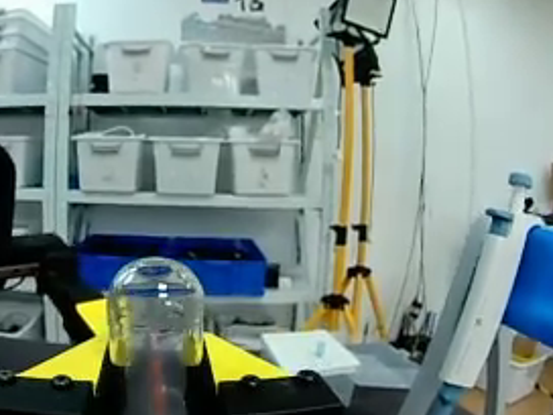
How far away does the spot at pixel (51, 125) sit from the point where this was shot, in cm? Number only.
160.8

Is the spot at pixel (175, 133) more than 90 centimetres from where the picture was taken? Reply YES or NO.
YES

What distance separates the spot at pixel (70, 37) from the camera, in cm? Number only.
159.9

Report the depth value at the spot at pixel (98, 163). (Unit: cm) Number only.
161.9

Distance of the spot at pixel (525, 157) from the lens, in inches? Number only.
109.2

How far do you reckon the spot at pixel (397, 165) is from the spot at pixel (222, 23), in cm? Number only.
131.0

